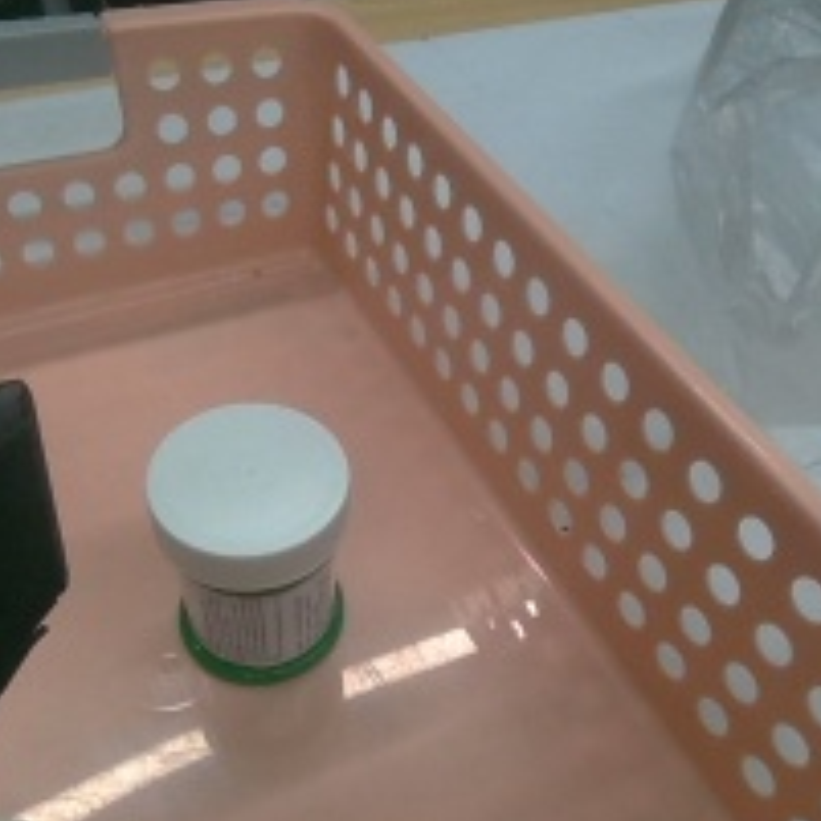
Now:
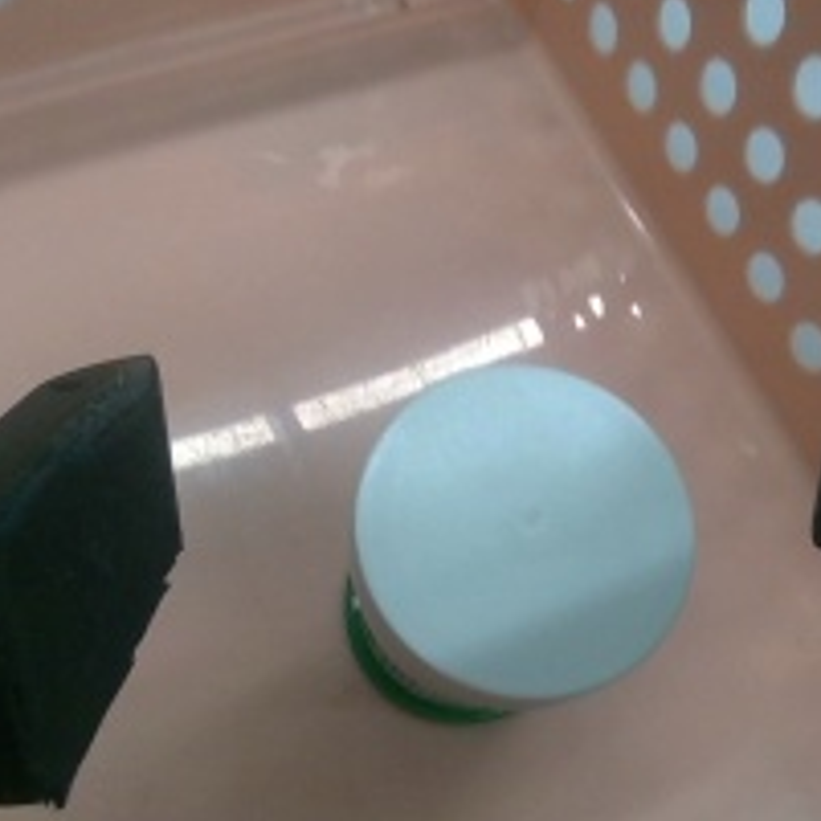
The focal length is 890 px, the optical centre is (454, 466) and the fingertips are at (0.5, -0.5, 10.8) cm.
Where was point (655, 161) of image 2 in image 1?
[408, 344]
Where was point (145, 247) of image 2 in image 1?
[72, 410]
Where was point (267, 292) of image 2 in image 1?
[150, 432]
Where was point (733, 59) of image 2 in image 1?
[426, 270]
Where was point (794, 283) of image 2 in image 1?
[481, 396]
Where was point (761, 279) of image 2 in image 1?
[468, 400]
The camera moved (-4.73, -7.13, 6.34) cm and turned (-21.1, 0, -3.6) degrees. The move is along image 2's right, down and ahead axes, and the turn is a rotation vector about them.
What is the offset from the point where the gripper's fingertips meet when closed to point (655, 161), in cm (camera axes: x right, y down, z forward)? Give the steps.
In image 1: (408, 344)
Lens distortion: small
With the camera's turn undone = (408, 344) rotated by (21.1, 0, 3.6) degrees = (422, -28)
Shift in x = 422 − 655 = -233 px
Pixels from centre = 422 − 454 = -32 px
Depth = (focal length × move right − pixels from centre × move ahead) ÷ shift = (890 × (-4.73) − (-32) × 6.34) ÷ (-233) = (-4209.7 − (-202.88)) ÷ (-233) = -4006.82 ÷ (-233) = 17.2 cm
Right of the camera = (x − centre x) × depth ÷ focal length = (655 − 454) × 17.2 ÷ 890 = 3.9 cm
Down from the camera = (y − centre y) × depth ÷ focal length = (161 − 466) × 17.2 ÷ 890 = -5.9 cm
Offset = (right, down, depth) − fingertips = (3.9, -5.9, 17.2) − (0.5, -0.5, 10.8) = (3.4, -5.4, 6.4) cm
Between the fingers? no
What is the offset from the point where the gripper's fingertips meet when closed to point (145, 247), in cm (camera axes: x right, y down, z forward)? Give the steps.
In image 1: (72, 410)
Lens distortion: small
With the camera's turn undone = (72, 410) rotated by (21.1, 0, 3.6) degrees = (48, 29)
Shift in y = 29 − 247 = -218 px
Pixels from centre = 29 − 466 = -437 px
Depth = (focal length × move down − pixels from centre × move ahead) ÷ shift = (890 × (-7.13) − (-437) × 6.34) ÷ (-218) = (-6345.7 − (-2770.58)) ÷ (-218) = -3575.12 ÷ (-218) = 16.4 cm
Right of the camera = (x − centre x) × depth ÷ focal length = (145 − 454) × 16.4 ÷ 890 = -5.7 cm
Down from the camera = (y − centre y) × depth ÷ focal length = (247 − 466) × 16.4 ÷ 890 = -4.0 cm
Offset = (right, down, depth) − fingertips = (-5.7, -4.0, 16.4) − (0.5, -0.5, 10.8) = (-6.2, -3.5, 5.6) cm
Between the fingers? no
